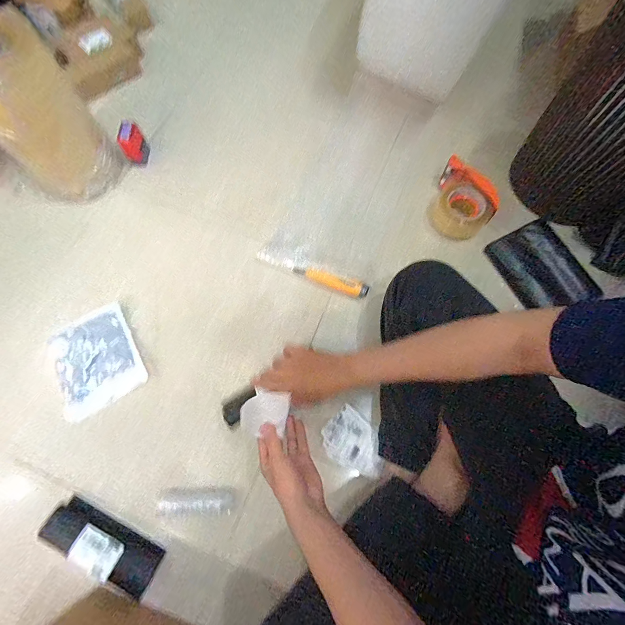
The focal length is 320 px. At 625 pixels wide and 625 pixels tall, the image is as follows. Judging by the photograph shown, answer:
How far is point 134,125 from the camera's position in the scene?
30.80 inches

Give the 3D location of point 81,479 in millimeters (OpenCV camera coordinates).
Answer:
(-421, 304, 600)

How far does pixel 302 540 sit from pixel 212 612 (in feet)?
0.952

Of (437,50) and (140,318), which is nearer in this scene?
(140,318)

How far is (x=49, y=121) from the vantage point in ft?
2.180

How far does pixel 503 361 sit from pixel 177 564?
615mm

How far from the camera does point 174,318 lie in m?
0.720

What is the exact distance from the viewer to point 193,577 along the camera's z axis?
55.7 cm

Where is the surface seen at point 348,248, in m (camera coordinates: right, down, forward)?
(0.084, -0.150, 0.746)

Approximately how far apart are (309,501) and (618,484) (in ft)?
1.121

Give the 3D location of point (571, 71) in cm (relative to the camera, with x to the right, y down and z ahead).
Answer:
(58.7, -54.6, 72.0)

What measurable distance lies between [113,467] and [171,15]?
1.211 meters

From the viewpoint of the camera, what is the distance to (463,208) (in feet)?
2.505

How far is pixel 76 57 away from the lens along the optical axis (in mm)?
868

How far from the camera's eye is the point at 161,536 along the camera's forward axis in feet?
1.876

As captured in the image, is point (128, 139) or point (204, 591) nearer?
point (204, 591)

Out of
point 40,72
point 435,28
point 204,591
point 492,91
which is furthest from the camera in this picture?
point 492,91

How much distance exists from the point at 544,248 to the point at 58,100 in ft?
3.543

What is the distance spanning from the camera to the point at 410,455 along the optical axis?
543mm

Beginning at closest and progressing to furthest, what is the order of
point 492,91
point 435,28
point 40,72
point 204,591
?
point 204,591, point 40,72, point 435,28, point 492,91

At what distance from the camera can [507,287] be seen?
0.724 meters

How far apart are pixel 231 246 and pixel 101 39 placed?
2.275ft

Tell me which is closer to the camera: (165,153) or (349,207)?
(349,207)
